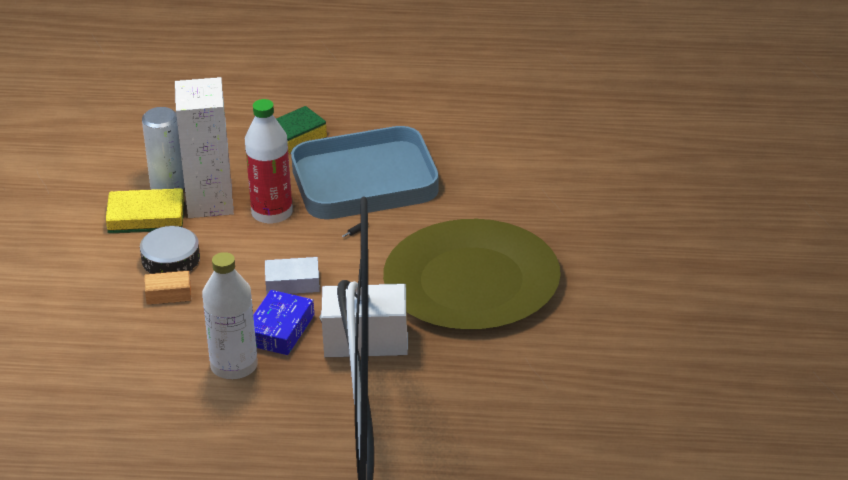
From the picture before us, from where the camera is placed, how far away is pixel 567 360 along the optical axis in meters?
3.055

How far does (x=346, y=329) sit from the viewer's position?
2912mm

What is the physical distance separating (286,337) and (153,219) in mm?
353

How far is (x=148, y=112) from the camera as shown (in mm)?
3320

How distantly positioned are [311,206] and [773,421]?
0.785m

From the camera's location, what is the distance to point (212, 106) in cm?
321.8

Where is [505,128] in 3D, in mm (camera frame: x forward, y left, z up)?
(3497, -128, 174)

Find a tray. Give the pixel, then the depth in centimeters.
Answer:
[364,171], 341.1 centimeters

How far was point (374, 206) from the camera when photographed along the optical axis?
10.919ft

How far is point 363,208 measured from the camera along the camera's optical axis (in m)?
2.806

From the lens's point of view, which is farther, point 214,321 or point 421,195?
point 421,195

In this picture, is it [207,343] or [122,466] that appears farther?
[207,343]

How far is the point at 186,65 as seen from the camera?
3.663 meters

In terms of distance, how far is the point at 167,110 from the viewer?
130.81 inches

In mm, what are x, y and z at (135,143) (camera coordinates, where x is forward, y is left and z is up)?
(3491, 451, 151)

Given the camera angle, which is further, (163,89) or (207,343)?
(163,89)

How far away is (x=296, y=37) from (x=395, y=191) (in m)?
0.508

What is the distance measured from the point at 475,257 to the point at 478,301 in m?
0.101
